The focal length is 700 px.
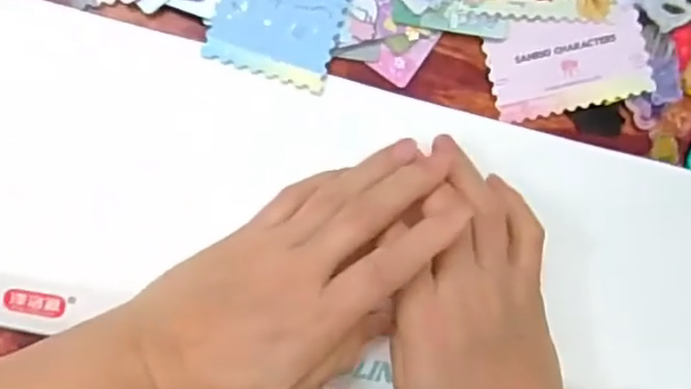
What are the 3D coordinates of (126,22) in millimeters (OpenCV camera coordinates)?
(-110, -86, 355)

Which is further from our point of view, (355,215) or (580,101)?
(580,101)

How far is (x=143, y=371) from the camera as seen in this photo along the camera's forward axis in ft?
0.95

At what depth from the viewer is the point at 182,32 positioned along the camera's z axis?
0.36m

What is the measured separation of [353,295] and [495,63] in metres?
0.16

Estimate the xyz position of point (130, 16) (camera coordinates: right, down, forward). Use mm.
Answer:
(-108, -89, 355)

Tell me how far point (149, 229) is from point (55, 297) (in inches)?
2.09

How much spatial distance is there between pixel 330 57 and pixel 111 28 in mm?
110

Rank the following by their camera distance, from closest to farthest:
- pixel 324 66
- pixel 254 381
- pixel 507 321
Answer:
pixel 254 381 → pixel 507 321 → pixel 324 66

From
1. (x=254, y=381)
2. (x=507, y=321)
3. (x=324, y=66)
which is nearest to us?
(x=254, y=381)

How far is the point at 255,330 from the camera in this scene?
11.69 inches

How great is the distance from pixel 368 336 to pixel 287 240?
0.06 metres

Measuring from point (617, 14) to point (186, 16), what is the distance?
229 millimetres

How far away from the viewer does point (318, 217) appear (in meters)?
0.32

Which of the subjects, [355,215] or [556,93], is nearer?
[355,215]

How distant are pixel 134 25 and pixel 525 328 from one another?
24.4 centimetres

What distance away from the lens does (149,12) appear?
35.4cm

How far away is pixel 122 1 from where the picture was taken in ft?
1.16

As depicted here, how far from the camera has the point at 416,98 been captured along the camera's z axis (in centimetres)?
37.0

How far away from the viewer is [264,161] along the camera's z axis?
355 millimetres

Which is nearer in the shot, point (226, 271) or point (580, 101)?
point (226, 271)

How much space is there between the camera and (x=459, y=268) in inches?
12.90

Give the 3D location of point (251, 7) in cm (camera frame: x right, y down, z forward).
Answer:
(-4.8, -9.4, 35.7)
